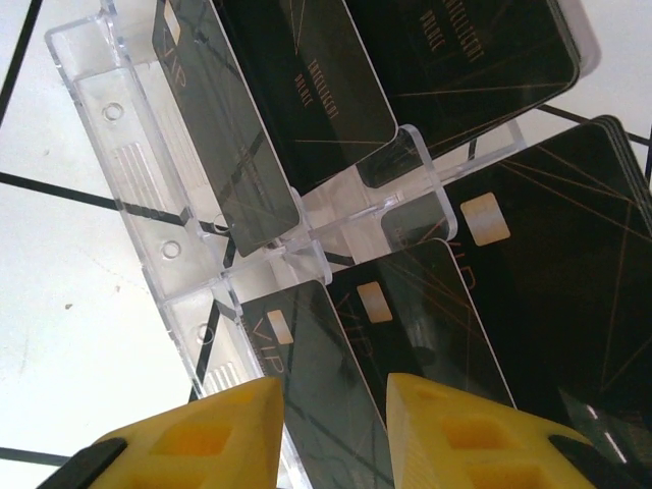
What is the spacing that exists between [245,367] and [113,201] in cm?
8.6

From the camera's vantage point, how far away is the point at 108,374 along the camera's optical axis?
157 mm

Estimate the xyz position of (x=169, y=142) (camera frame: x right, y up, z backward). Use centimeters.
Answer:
(-6.5, 4.4, -16.6)

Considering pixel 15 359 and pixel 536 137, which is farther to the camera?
pixel 536 137

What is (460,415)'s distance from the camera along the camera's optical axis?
0.071 metres

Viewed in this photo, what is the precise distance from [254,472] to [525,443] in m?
0.042

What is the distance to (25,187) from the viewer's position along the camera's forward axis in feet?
0.513

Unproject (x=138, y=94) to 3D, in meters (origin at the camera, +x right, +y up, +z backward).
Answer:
(-0.077, 0.064, -0.165)

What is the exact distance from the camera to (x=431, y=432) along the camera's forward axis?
65 millimetres

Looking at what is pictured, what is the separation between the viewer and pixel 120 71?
0.541 ft

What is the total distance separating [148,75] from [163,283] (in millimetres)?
86

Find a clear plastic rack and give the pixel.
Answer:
(123, 133)

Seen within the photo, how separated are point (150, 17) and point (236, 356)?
14.7cm

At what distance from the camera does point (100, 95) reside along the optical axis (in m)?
0.163

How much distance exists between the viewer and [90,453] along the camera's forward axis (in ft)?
0.199

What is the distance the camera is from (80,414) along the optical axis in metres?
0.154

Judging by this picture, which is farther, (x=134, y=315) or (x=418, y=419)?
(x=134, y=315)

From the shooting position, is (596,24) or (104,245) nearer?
(104,245)
